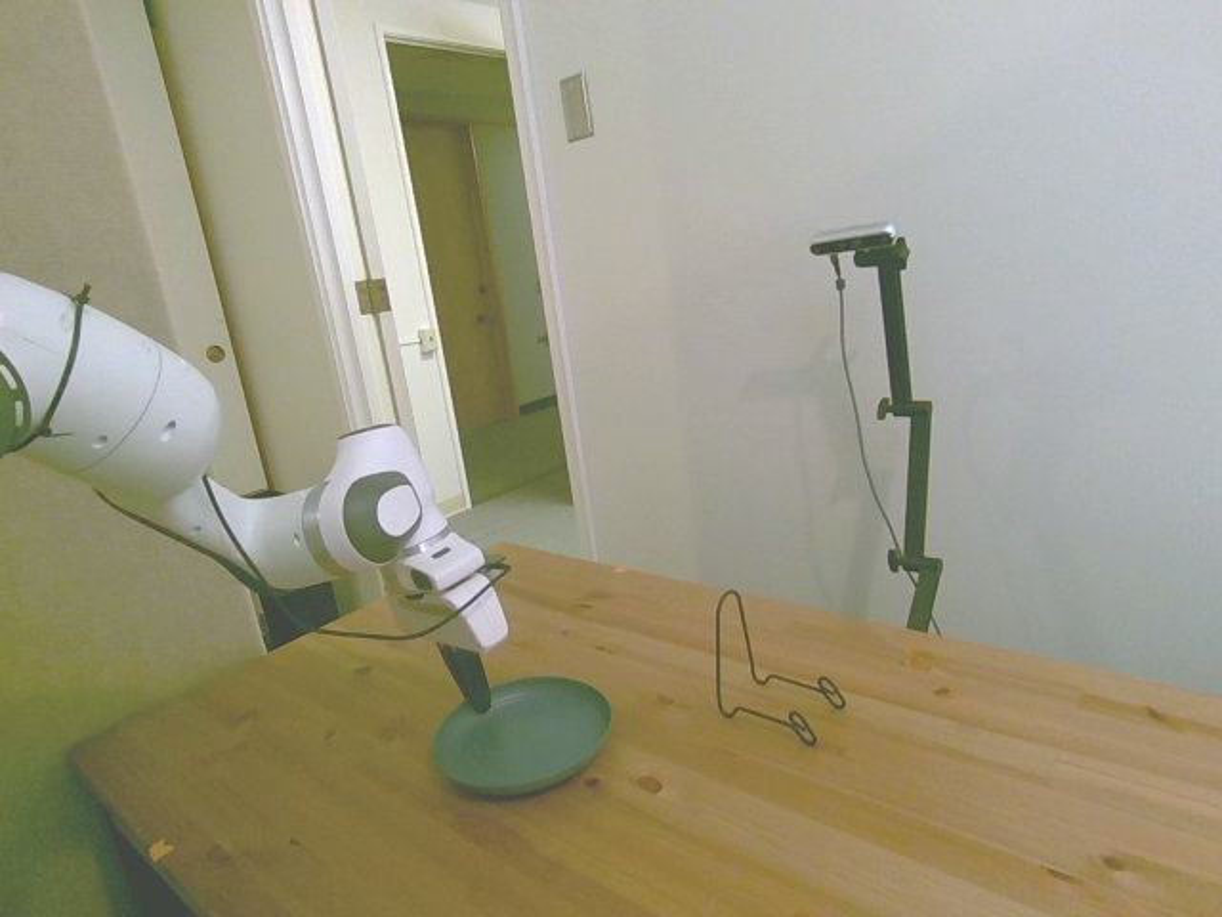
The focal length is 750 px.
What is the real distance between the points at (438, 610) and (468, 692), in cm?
11.5
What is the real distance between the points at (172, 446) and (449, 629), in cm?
37.5
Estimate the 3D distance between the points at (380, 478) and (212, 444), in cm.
19.1
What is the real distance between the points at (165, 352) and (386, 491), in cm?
24.0
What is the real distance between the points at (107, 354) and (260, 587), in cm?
32.2
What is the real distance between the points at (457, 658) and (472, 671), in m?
0.02
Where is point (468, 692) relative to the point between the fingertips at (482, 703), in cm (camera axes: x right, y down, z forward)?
-1.3, -1.8, -1.4
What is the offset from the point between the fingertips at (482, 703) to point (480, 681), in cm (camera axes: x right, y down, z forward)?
0.1, -3.2, -1.6
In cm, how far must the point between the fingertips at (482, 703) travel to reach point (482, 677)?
3.9
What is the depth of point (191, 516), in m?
0.65
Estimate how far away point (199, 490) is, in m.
0.67
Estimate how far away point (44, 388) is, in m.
0.45
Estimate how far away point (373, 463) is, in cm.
75.3
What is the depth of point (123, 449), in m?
0.50
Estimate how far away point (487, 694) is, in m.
0.88
